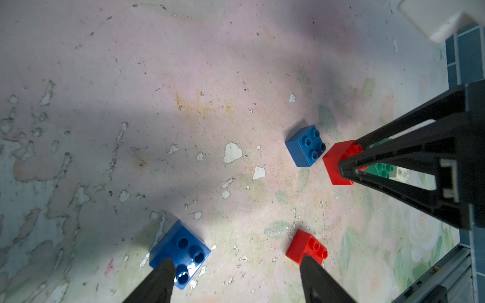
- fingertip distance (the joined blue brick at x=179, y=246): 0.047 m
